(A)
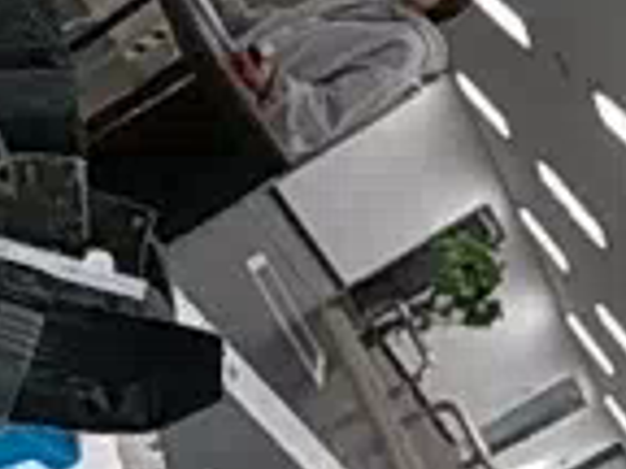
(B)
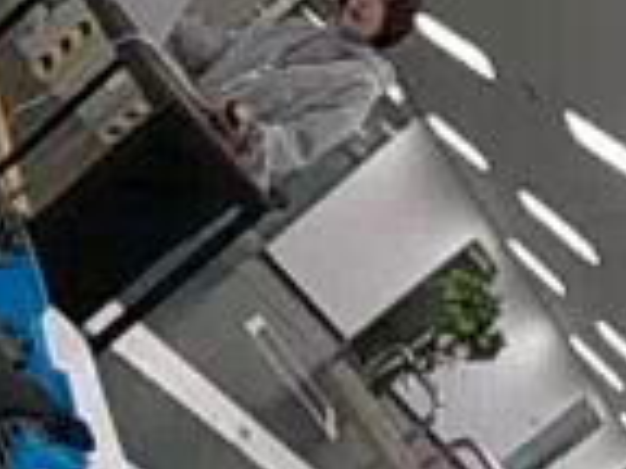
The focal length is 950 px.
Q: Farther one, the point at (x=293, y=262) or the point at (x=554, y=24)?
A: The point at (x=293, y=262).
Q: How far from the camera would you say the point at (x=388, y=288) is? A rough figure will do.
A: Approx. 26 ft.
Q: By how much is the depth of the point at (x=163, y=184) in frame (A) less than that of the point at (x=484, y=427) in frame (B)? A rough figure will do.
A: 20 ft.
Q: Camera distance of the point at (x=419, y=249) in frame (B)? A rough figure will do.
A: Approx. 27 ft.
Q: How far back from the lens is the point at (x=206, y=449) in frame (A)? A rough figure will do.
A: Approx. 12 ft.
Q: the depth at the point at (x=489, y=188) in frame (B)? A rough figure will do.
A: Approx. 27 ft.
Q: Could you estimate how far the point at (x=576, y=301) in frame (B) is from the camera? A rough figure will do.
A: Approx. 27 ft.
